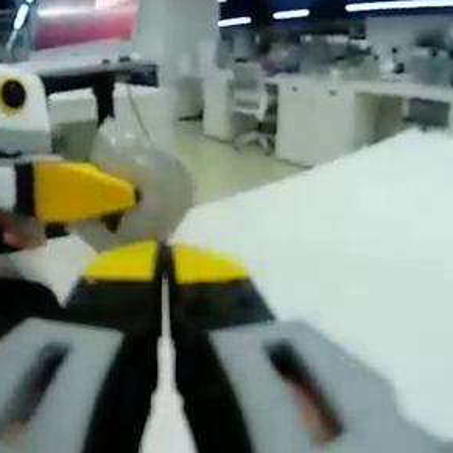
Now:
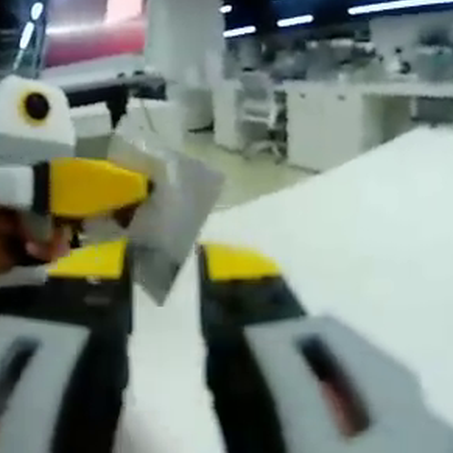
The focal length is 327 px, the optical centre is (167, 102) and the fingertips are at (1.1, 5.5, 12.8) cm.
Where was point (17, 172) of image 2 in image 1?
out of view
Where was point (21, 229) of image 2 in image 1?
out of view
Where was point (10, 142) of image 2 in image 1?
out of view
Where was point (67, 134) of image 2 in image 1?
[44, 124]
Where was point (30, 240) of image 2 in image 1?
[8, 230]
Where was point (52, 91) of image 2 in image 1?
[30, 79]
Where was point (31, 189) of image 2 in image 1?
[14, 189]
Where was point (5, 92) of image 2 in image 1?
out of view
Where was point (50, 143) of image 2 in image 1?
[27, 133]
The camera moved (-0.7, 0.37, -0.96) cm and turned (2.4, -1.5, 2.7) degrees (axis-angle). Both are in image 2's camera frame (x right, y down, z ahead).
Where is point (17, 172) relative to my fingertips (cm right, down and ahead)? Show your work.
Match in image 1: out of view, so can't triangulate
Estimated depth ≈ 15.9 cm
Right of the camera ≈ -8.0 cm
Down from the camera ≈ 3.7 cm
From the fingertips = (right, down, depth) − fingertips = (-8.0, 3.7, 15.9) − (1.1, 5.5, 12.8) = (-9.1, -1.8, 3.1) cm
Would the fingertips close on that exact spot? no
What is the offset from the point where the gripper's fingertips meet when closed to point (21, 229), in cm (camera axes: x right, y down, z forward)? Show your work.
Match in image 1: out of view, so can't triangulate
Estimated depth ≈ 21.3 cm
Right of the camera ≈ -10.9 cm
Down from the camera ≈ 9.5 cm
From the fingertips = (right, down, depth) − fingertips = (-10.9, 9.5, 21.3) − (1.1, 5.5, 12.8) = (-12.0, 4.0, 8.5) cm
Would the fingertips close on that exact spot? no
